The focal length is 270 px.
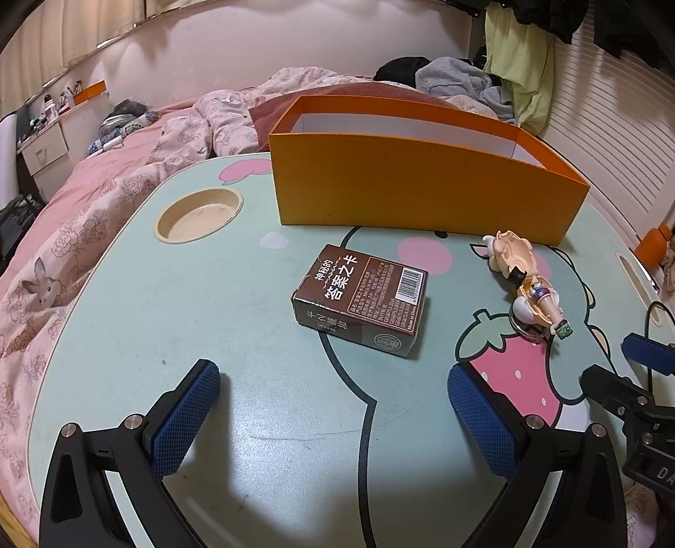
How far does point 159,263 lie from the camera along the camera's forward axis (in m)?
0.16

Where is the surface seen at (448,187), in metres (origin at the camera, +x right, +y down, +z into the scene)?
(0.069, -0.055, 0.155)

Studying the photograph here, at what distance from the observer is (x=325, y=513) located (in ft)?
0.23

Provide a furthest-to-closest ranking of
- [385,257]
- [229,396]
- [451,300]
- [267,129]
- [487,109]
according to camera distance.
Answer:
[487,109]
[267,129]
[385,257]
[451,300]
[229,396]

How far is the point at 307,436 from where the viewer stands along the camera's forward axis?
0.09 metres

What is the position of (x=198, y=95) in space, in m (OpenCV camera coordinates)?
(-0.666, -0.880, 0.988)

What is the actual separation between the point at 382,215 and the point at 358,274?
0.07m

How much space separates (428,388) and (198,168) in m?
0.30

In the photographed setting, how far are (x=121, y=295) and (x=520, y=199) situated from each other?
0.28 metres

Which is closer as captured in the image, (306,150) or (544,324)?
(544,324)

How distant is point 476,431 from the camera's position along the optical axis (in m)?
0.07

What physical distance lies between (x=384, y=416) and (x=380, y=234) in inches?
4.55

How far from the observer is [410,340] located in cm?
10.8

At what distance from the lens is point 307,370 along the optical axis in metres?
0.11

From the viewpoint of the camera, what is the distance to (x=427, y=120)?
0.23 m

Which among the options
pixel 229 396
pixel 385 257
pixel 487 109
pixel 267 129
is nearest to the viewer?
pixel 229 396

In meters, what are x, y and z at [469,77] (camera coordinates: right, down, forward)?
(0.528, -0.796, 0.782)

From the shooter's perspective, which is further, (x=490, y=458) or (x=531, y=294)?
(x=531, y=294)

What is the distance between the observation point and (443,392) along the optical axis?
4.17 inches

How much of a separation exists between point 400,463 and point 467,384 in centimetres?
4.1

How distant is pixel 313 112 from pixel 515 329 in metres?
0.25

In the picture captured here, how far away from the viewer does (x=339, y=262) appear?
0.13 m

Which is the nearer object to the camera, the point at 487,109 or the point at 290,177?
the point at 290,177
